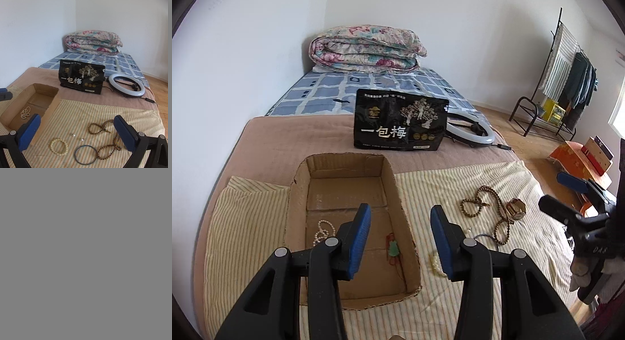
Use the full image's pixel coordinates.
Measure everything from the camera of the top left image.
Input: Tell me the distance between the spot at (3,67) and the striped cloth @ (104,109). No need to be exact.
Output: Just about 27 in.
Input: camera to the spot at (95,159) longer than camera to the spot at (3,67)? Write 1 for yes and 0 for no.
Output: 0
Input: Which sits closer to the camera, the striped cloth @ (104,109) or the spot at (95,159), in this frame?
Output: Closer: the spot at (95,159)
Input: By what amount is the spot at (91,25) deeper than the spot at (46,139)? No need to be exact.
Output: Roughly 42 in farther from the camera.
Input: What's the distance to the spot at (127,87) from the camera position? No need to be exact.
Output: Roughly 20 in from the viewpoint.
